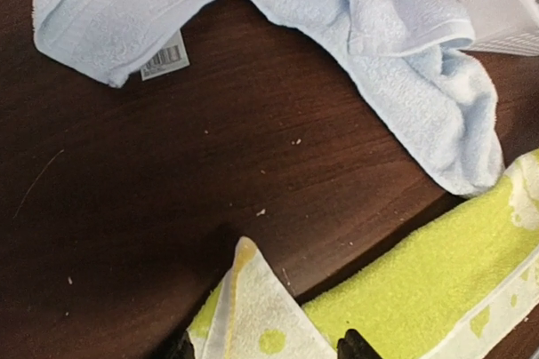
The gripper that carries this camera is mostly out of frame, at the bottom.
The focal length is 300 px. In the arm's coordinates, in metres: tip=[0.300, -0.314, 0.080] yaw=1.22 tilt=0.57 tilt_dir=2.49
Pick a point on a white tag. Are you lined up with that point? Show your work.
White tag: pixel (171, 59)
Going straight down, the gripper lands at: (244, 302)
Error right in the picture ~ -0.047 m
Error up in the picture ~ 0.142 m
Picture right, in the arm's axes = (cos(yaw), sin(yaw)) = (cos(1.22), sin(1.22)) = (0.344, 0.939)
Picture up, in the arm's axes = (-sin(yaw), cos(yaw)) = (-0.939, 0.344)
Move = error right * picture right + error up * picture up = -0.047 * (0.344, 0.939) + 0.142 * (-0.939, 0.344) = (-0.150, 0.005) m
Target = tip + move = (0.300, -0.314) + (-0.150, 0.005) = (0.150, -0.309) m
Length of the move = sqrt((-0.150)**2 + 0.005**2) = 0.150 m
Lined up (within 0.02 m)? 0.150 >= 0.02, so no
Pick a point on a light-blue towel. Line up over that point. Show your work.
Light-blue towel: pixel (394, 35)
Going straight down, the gripper lands at: (244, 302)
Error right in the picture ~ 0.094 m
Error up in the picture ~ 0.164 m
Picture right, in the arm's axes = (cos(yaw), sin(yaw)) = (cos(1.22), sin(1.22)) = (0.344, 0.939)
Picture up, in the arm's axes = (-sin(yaw), cos(yaw)) = (-0.939, 0.344)
Move = error right * picture right + error up * picture up = 0.094 * (0.344, 0.939) + 0.164 * (-0.939, 0.344) = (-0.122, 0.145) m
Target = tip + move = (0.300, -0.314) + (-0.122, 0.145) = (0.178, -0.169) m
Length of the move = sqrt((-0.122)**2 + 0.145**2) = 0.189 m
Lined up already (within 0.02 m)? 0.189 >= 0.02, so no
